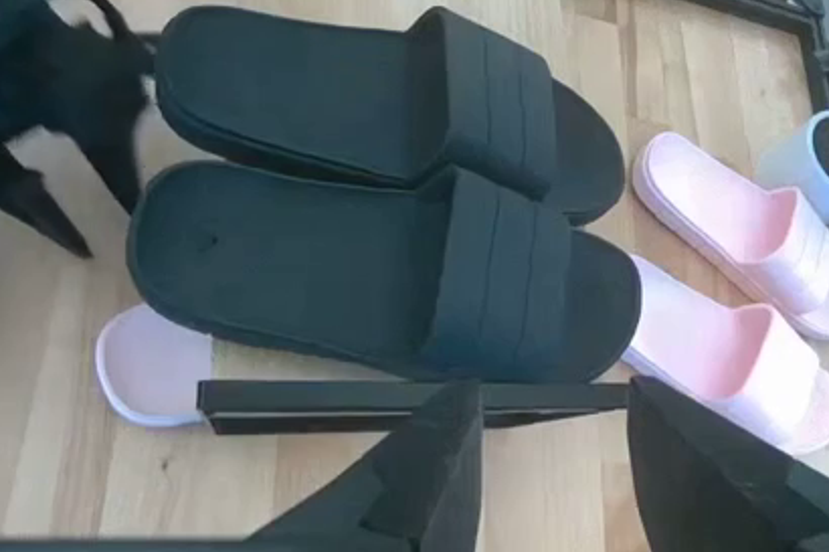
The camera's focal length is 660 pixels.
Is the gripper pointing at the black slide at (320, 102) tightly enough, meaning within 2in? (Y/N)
N
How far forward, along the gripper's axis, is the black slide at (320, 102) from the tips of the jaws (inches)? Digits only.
9.2
